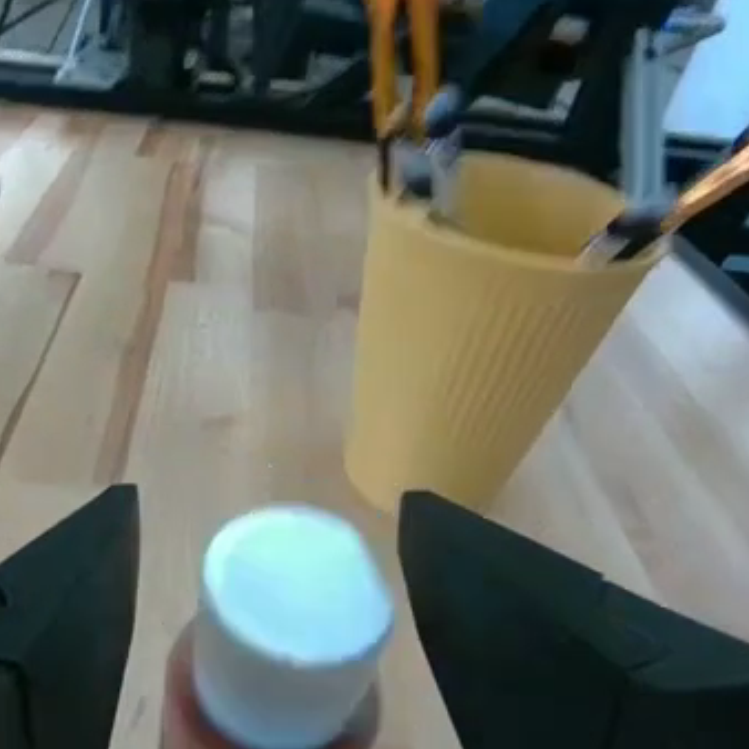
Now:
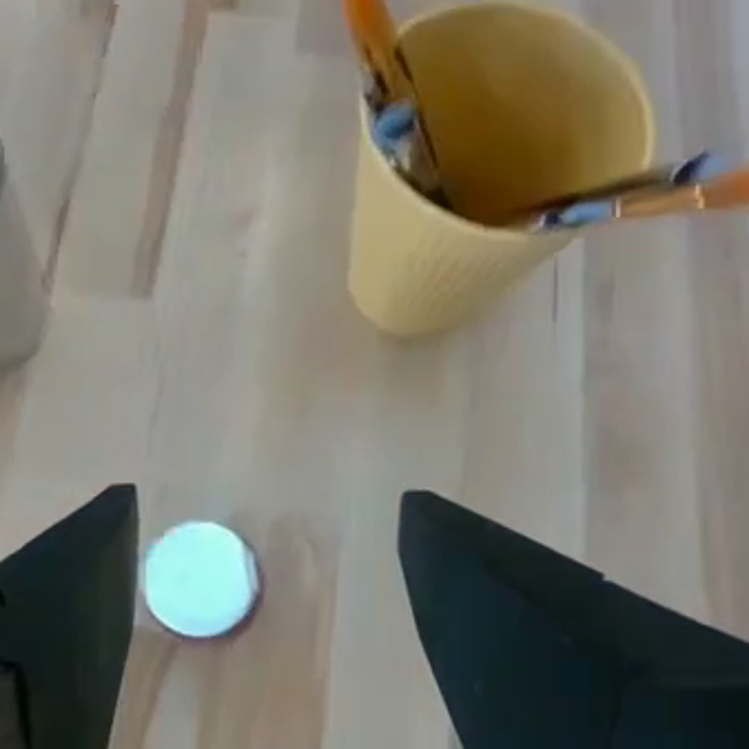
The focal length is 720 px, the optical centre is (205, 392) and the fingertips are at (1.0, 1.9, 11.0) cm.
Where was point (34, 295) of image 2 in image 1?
out of view
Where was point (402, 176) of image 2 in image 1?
[438, 223]
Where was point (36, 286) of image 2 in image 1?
out of view
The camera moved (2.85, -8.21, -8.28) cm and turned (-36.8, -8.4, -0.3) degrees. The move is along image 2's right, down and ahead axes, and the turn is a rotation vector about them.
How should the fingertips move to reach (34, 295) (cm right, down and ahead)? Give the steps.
In image 1: out of view, so can't triangulate
Depth by eye ~ 28.4 cm
Right of the camera = (x - centre x) * depth / focal length = (34 - 205) * 28.4 / 720 = -6.7 cm
Down from the camera = (y - centre y) * depth / focal length = (295 - 392) * 28.4 / 720 = -3.8 cm
From the fingertips = (right, down, depth) - fingertips = (-6.7, -3.8, 28.4) - (1.0, 1.9, 11.0) = (-7.7, -5.7, 17.4) cm
Between the fingers? no
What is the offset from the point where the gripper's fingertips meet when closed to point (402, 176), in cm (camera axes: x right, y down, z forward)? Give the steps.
In image 1: (438, 223)
Lens distortion: small
Corrected for the turn = (438, 223) rotated by (36.8, 8.4, 0.3) degrees = (737, -519)
Parallax in y = -519 - 176 = -695 px
Pixels from centre = -519 - 392 = -911 px
Depth = (focal length * move down - pixels from centre * move ahead) / parallax = (720 * (-8.21) - (-911) * (-8.28)) / (-695) = (-5911.2 - 7543.08) / (-695) = -13454.28 / (-695) = 19.4 cm
Right of the camera = (x - centre x) * depth / focal length = (402 - 205) * 19.4 / 720 = 5.3 cm
Down from the camera = (y - centre y) * depth / focal length = (176 - 392) * 19.4 / 720 = -5.8 cm
From the fingertips = (right, down, depth) - fingertips = (5.3, -5.8, 19.4) - (1.0, 1.9, 11.0) = (4.3, -7.7, 8.4) cm
Between the fingers? no
